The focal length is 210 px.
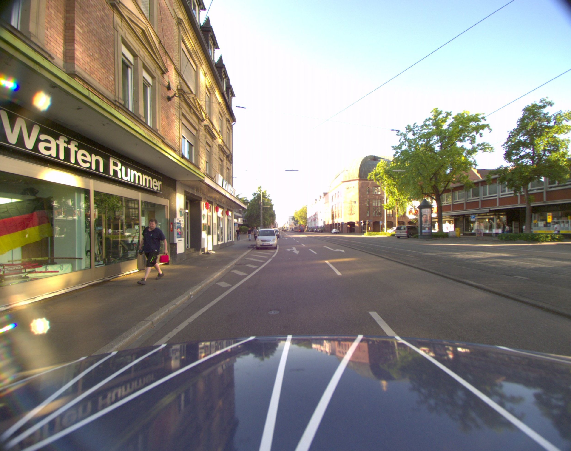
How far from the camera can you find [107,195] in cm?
572

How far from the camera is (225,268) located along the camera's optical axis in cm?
885

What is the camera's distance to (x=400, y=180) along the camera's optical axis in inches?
1280

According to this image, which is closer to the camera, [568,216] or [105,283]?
[105,283]

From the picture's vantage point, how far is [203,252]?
42.4 ft

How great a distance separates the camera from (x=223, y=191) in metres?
12.7

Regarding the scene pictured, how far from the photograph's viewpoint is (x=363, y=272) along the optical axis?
293 inches

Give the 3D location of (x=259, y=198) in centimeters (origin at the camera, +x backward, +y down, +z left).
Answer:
(-6368, -815, 769)

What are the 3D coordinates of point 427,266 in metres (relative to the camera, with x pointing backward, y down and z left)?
(-7.88, 1.57, -5.46)

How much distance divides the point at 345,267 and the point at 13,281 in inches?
354

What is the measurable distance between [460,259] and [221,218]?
1528cm

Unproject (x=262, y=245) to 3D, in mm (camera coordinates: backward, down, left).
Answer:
(-15794, 1563, 1725)

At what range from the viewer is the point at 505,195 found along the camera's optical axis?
2571cm

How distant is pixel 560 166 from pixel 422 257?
20.6 m

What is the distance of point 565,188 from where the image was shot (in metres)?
20.2

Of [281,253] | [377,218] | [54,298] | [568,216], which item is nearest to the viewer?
[54,298]

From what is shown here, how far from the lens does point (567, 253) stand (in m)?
12.0

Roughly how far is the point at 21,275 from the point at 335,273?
7662mm

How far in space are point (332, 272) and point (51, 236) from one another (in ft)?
25.5

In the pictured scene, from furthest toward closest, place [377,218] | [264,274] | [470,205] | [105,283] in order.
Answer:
[377,218] > [470,205] > [264,274] > [105,283]

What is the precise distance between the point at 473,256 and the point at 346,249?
6960mm

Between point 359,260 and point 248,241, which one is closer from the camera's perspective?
point 359,260

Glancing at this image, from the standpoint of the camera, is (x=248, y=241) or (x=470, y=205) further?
(x=470, y=205)
